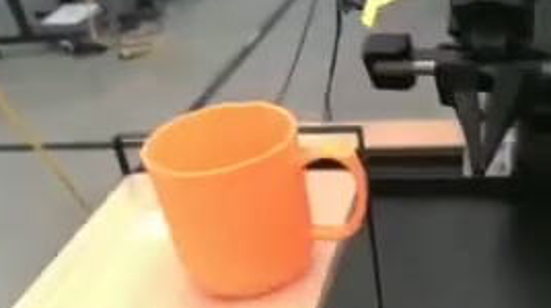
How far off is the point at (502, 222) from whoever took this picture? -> 25.6 in
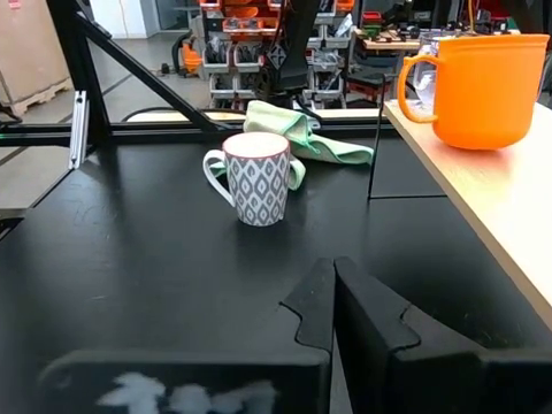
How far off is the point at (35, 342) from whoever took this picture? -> 13.9 in
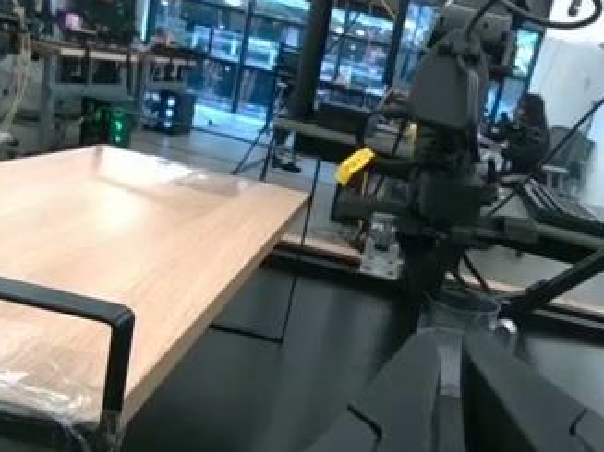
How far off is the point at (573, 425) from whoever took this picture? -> 2.5 in
